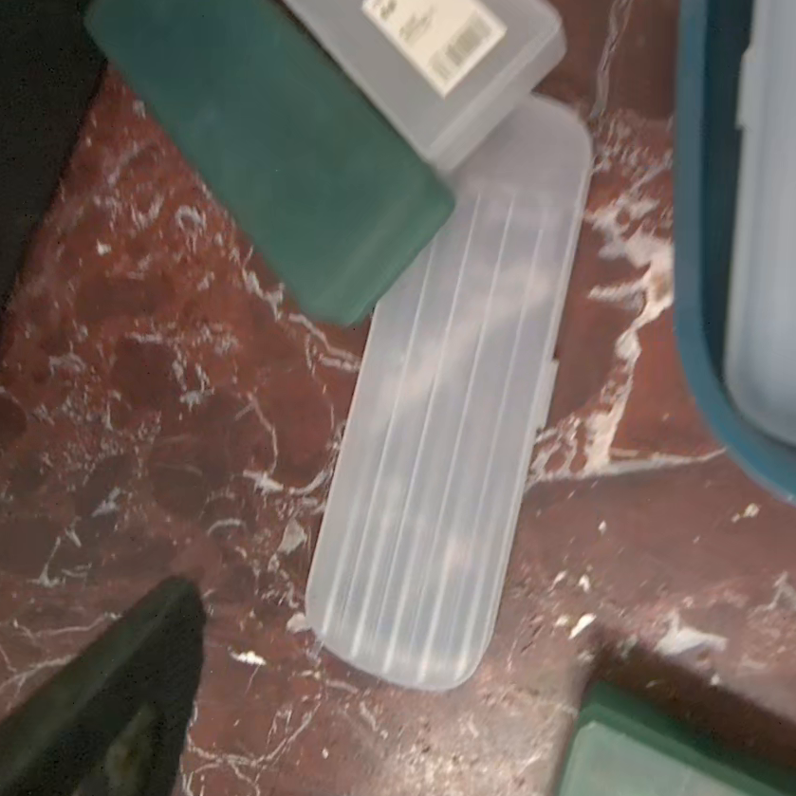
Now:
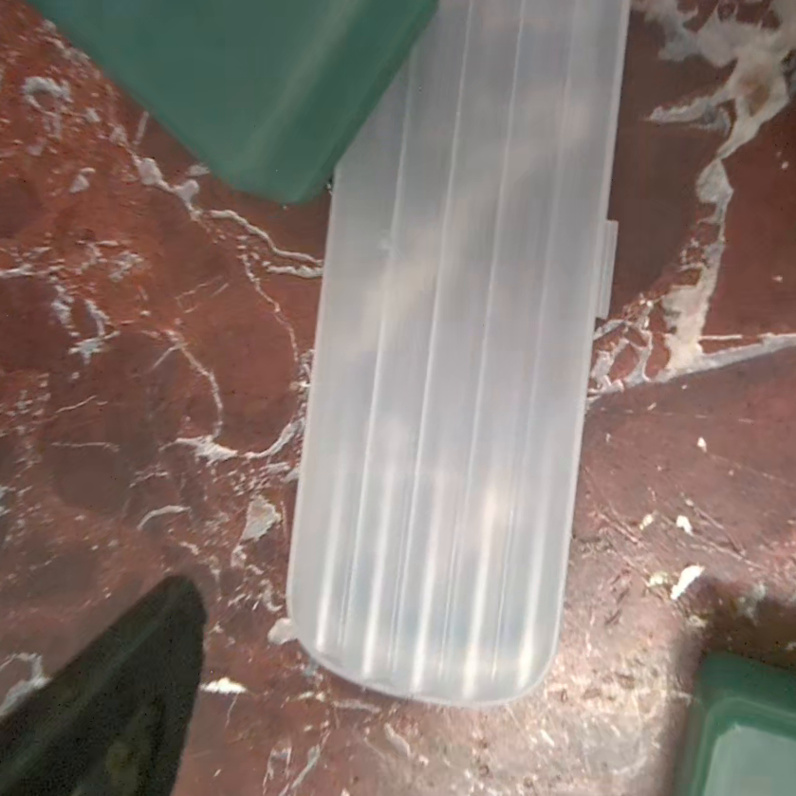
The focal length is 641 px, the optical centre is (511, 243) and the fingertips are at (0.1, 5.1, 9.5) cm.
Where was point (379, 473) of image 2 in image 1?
[379, 516]
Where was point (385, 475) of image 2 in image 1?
[382, 518]
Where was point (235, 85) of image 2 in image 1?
[320, 253]
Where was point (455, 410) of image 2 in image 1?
[435, 478]
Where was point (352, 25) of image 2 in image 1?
[396, 227]
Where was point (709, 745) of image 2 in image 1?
[575, 741]
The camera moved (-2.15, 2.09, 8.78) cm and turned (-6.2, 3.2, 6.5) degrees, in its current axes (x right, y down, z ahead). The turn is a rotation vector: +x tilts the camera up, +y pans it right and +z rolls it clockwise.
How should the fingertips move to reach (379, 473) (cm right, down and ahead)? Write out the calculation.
Same point in image 1: (379, 516)
Lens distortion: small, but non-square pixels can throw off triangulation
Estimated depth: about 18.3 cm
Right of the camera: about -3.8 cm
Down from the camera: about 6.1 cm
From the fingertips = (right, down, depth) - fingertips = (-3.8, 6.1, 18.3) - (0.1, 5.1, 9.5) = (-3.9, 1.0, 8.8) cm
Between the fingers? no
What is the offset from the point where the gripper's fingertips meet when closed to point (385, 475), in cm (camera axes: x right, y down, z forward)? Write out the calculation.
Same point in image 1: (382, 518)
Lens distortion: small, but non-square pixels can throw off triangulation
Estimated depth: about 18.3 cm
Right of the camera: about -3.6 cm
Down from the camera: about 6.2 cm
From the fingertips = (right, down, depth) - fingertips = (-3.6, 6.2, 18.3) - (0.1, 5.1, 9.5) = (-3.7, 1.1, 8.8) cm
Between the fingers? no
